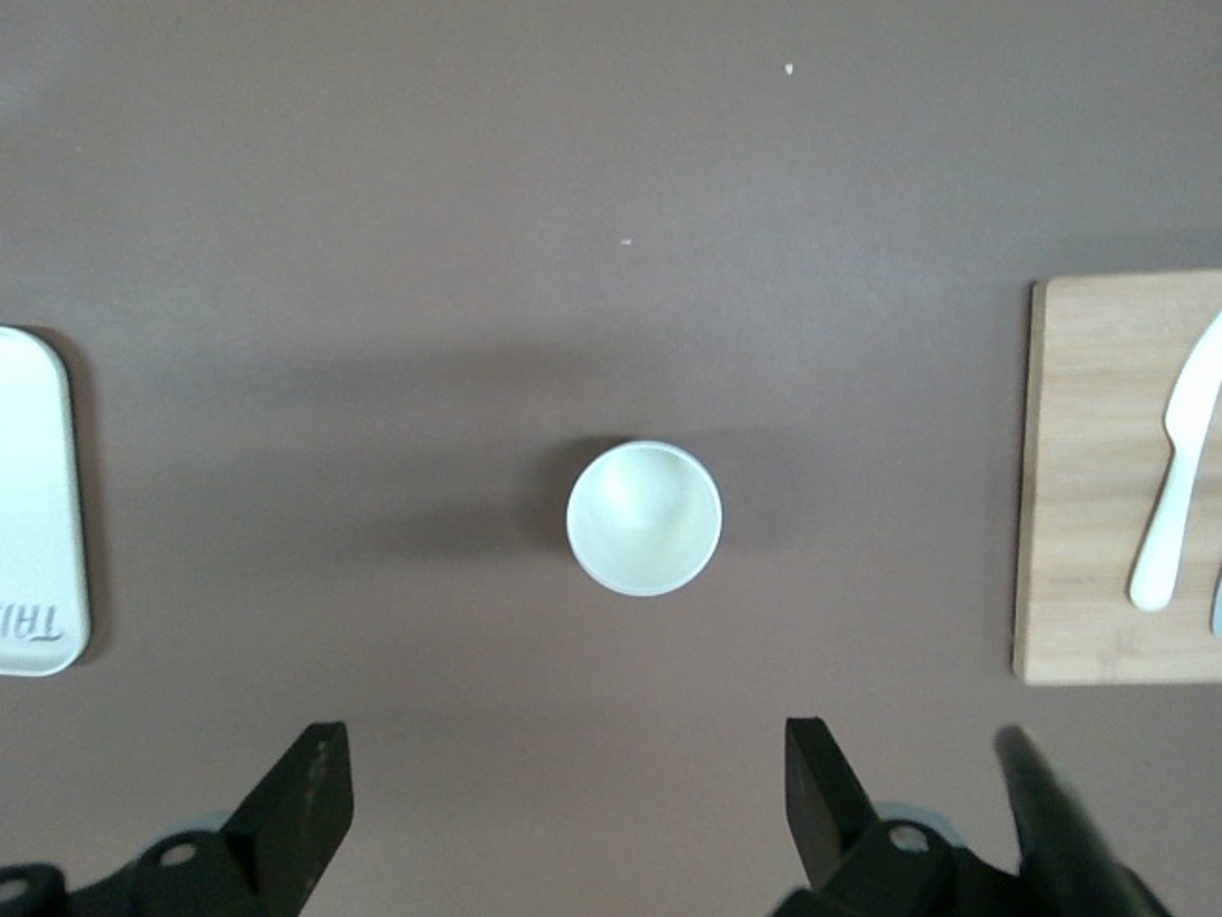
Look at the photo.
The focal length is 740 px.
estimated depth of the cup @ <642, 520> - 43.9 cm.
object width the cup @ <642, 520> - 7.8 cm.
